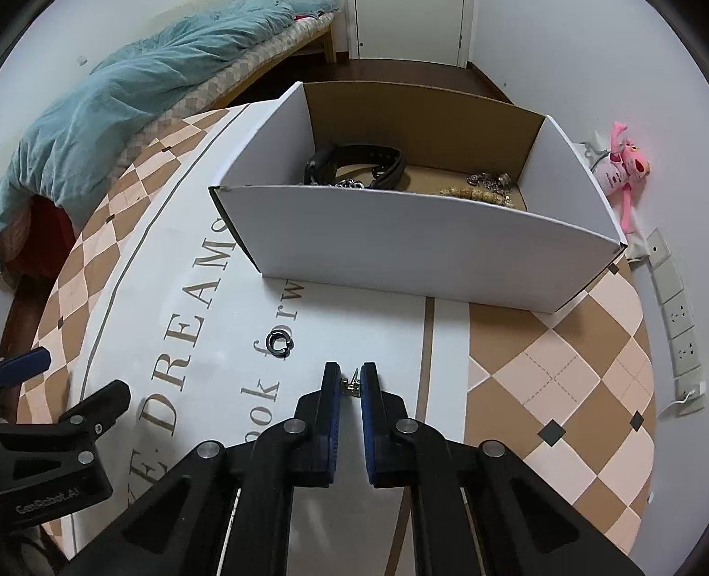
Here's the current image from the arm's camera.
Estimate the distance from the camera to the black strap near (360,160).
I'd estimate 195mm.
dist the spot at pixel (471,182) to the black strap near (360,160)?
86mm or so.
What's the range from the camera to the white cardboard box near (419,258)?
I'd estimate 120mm.
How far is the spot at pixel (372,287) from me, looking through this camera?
149mm or so.
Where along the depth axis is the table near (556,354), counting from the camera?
I'd estimate 127mm.
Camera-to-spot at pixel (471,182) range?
About 192mm.
